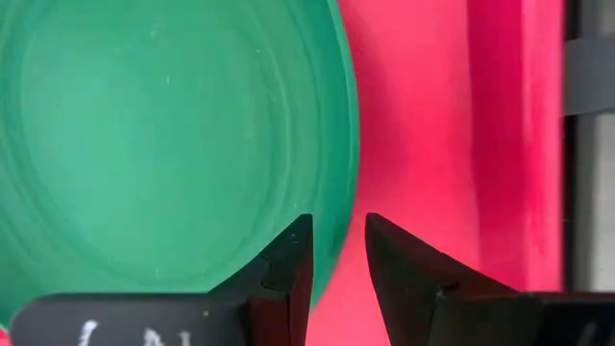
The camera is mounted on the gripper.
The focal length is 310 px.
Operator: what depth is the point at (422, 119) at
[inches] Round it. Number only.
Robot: 5
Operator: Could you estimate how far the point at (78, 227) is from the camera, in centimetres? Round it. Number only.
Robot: 18
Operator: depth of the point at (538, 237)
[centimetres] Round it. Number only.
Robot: 11
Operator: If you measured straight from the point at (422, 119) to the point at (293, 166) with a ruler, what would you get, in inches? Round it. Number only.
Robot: 2
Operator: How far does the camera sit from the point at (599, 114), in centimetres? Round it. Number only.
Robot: 11
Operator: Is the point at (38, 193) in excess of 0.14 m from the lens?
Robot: yep
